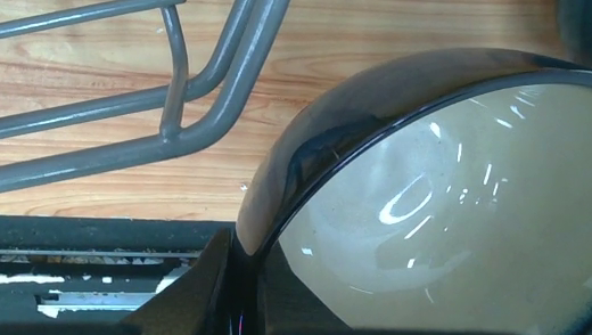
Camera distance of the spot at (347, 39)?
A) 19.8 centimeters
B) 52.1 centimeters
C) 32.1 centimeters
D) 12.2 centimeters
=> A
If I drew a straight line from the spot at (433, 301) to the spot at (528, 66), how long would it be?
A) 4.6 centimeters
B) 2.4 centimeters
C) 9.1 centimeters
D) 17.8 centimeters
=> C
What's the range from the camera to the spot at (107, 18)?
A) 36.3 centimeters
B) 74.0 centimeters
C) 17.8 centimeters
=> C
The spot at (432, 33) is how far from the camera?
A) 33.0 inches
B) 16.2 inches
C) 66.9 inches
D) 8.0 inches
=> D
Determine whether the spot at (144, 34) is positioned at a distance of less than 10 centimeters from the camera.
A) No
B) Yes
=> A
